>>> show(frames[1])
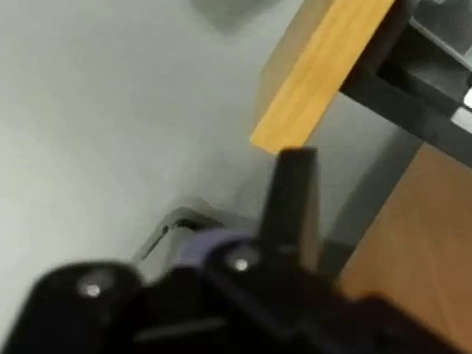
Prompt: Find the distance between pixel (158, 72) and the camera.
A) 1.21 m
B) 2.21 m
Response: A

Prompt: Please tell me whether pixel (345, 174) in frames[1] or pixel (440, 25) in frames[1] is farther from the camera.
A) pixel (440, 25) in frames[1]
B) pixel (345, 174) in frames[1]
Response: B

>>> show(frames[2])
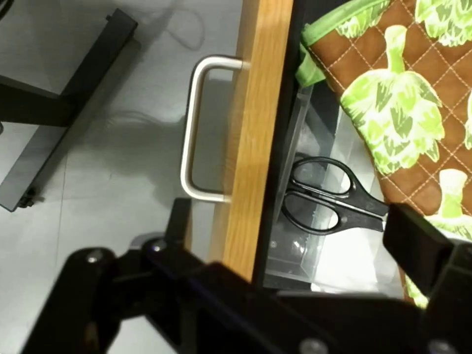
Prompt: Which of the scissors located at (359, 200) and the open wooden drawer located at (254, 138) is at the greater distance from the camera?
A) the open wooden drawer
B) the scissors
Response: B

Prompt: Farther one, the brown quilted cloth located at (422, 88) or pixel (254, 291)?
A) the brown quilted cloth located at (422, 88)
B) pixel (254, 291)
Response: A

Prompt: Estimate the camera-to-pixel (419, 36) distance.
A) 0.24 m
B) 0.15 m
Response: A

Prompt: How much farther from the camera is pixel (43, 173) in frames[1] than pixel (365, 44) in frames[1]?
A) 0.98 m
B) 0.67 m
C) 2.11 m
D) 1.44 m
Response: A

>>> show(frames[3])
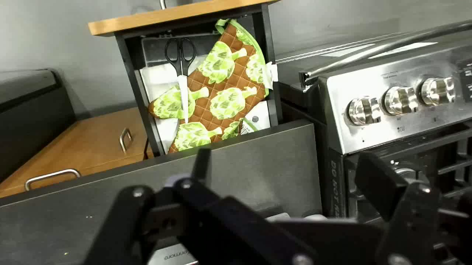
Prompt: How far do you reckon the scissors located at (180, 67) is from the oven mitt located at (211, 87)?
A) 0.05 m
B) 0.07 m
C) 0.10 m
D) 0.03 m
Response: B

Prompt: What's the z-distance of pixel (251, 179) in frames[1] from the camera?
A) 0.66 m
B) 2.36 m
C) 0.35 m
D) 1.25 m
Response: D

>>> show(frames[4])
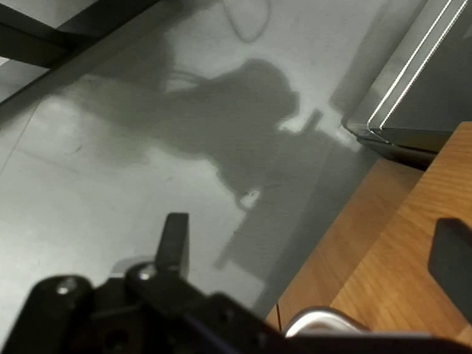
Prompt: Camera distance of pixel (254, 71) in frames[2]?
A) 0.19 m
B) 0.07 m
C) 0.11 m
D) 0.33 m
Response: A

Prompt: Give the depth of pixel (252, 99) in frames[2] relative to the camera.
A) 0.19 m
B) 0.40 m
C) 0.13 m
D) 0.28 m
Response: A

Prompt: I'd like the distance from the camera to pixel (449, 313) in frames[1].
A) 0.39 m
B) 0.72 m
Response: B

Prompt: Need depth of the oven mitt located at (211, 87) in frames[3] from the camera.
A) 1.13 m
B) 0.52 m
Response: B

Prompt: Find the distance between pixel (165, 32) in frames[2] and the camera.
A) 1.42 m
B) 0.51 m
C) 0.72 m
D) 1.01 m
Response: D

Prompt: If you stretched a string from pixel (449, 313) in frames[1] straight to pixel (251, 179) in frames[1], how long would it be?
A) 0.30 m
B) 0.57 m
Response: B

